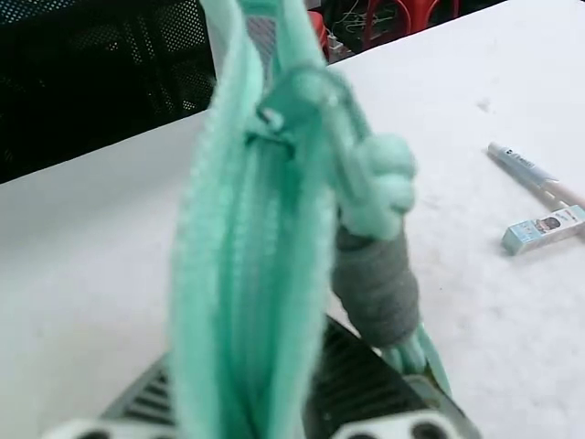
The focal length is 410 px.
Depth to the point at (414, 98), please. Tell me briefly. Depth: 43.2 centimeters.
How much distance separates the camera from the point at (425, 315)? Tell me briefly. Approximately 27.1 centimeters.
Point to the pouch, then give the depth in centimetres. (242, 273), 12.8 centimeters
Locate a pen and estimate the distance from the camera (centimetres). (526, 169), 33.7 centimeters
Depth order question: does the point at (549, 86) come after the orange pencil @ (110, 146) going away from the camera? I don't see any orange pencil in this image.
